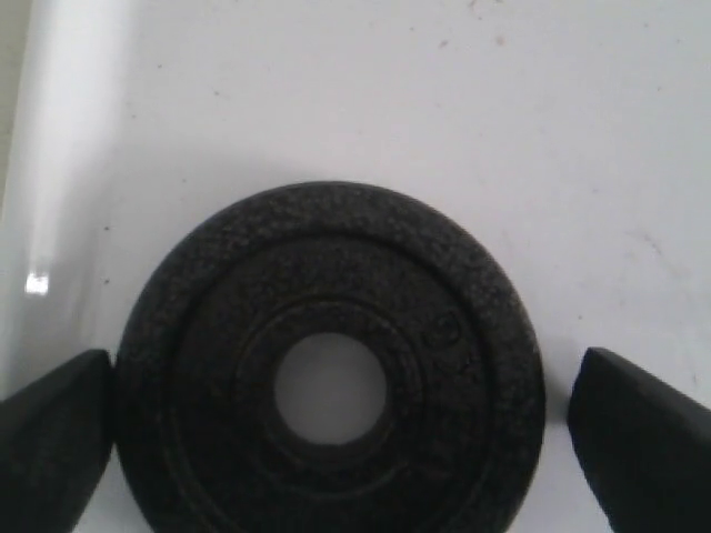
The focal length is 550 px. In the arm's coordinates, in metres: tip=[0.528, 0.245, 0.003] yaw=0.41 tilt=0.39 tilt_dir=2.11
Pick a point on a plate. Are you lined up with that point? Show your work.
Plate: pixel (444, 368)
Where the gripper would land: (351, 384)
Gap right in the image ≈ 0.019 m
Gap up in the image ≈ 0.007 m
Image right, in the arm's axes = (cos(yaw), sin(yaw)) = (cos(0.41), sin(0.41)) = (0.917, 0.399)
Image up, in the arm's axes = (-sin(yaw), cos(yaw)) = (-0.399, 0.917)
Move = gap right × image right + gap up × image up = 0.019 × (0.917, 0.399) + 0.007 × (-0.399, 0.917) = (0.015, 0.014) m
Target = tip + move = (0.528, 0.245) + (0.015, 0.014) = (0.543, 0.259) m
Length of the move = √(0.015² + 0.014²) = 0.021 m
Lined up (within 0.02 m)? 0.021 ≥ 0.02, so no
